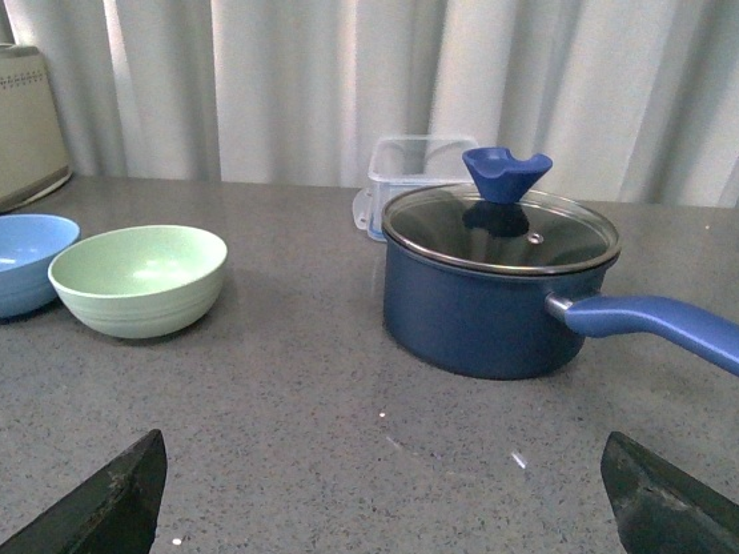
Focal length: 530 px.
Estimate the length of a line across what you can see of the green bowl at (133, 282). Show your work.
Real size ~ 12.7 cm
Opposite edges: (51, 281), (223, 281)
Size in the image = 223 - 51 = 172 px
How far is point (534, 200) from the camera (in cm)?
42.0
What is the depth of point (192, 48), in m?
0.748
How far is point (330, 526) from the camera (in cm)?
27.1
